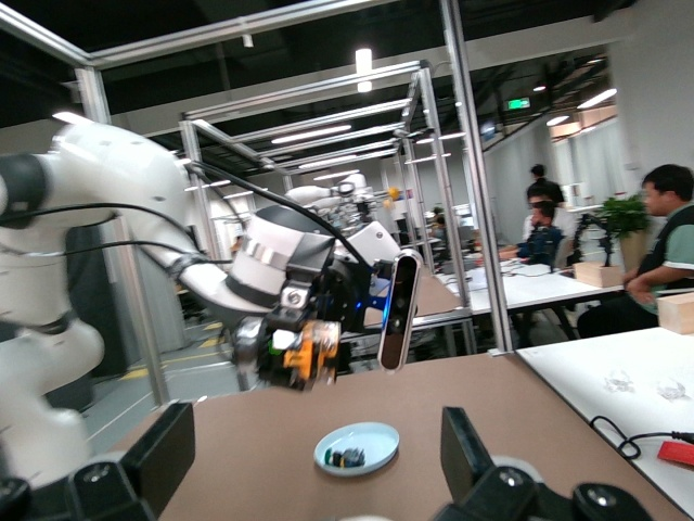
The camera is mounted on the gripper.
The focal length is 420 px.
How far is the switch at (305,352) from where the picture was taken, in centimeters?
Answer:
31.9 centimeters
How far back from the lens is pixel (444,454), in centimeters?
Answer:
14.4 centimeters
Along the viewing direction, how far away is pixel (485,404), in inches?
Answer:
40.2 inches
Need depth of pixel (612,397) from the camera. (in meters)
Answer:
0.943 meters
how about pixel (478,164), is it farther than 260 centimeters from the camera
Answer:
nope
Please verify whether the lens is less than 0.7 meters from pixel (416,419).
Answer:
nope
